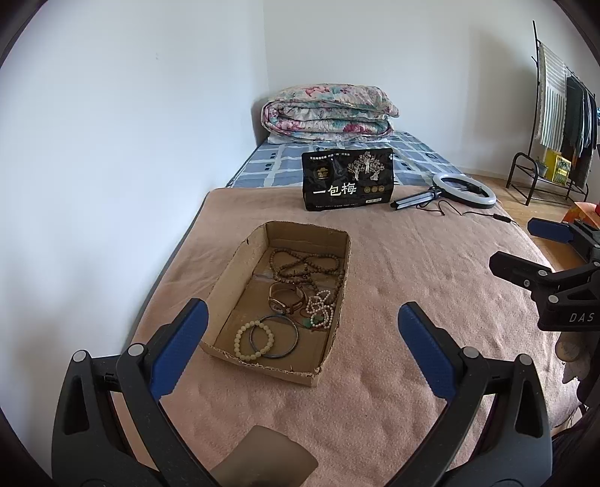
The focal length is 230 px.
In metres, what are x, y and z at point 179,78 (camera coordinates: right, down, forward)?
(-0.308, -0.400, 0.427)

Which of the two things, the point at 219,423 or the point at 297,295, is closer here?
the point at 219,423

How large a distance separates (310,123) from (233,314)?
1068 millimetres

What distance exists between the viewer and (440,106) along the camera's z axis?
1.364 meters

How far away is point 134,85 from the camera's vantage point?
0.284 meters

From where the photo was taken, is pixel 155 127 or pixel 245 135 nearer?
pixel 155 127

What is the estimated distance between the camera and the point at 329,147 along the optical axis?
42.97 inches

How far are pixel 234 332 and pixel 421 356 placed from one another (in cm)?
29.1

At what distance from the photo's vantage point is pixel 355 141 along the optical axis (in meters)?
1.172

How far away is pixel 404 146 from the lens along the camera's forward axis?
1.167m

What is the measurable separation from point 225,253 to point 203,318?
0.377 m

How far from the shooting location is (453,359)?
0.202 feet

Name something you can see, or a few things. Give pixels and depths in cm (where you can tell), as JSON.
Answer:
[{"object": "ring light", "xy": [465, 187]}, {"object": "dark bangle", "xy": [277, 333]}, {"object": "cream bead bracelet", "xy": [243, 337]}, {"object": "black snack bag", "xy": [347, 180], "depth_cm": 55.5}, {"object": "white pearl bracelet", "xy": [318, 309]}, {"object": "folded floral quilt", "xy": [326, 112], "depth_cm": 109.2}]

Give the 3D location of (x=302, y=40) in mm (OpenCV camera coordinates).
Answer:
(13, -1351, 1176)

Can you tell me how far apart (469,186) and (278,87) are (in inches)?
54.11

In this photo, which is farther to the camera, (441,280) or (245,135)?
(245,135)

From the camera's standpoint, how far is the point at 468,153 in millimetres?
1552

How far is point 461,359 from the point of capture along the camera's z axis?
0.198 ft
